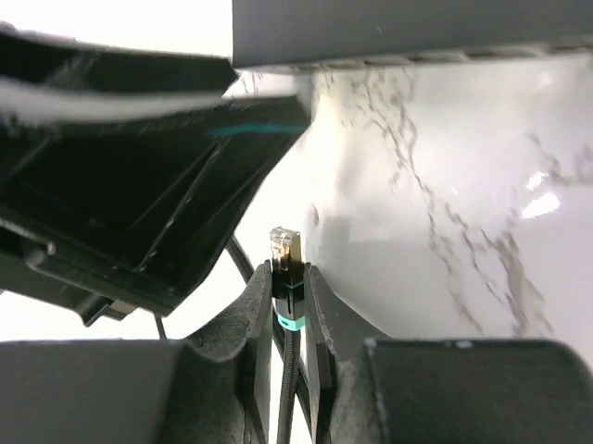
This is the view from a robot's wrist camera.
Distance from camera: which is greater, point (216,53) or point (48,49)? Point (216,53).
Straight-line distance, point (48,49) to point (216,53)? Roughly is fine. 86 millimeters.
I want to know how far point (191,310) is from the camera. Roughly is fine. 296 millimeters.
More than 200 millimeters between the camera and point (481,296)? No.
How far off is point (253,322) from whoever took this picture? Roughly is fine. 87 millimeters.
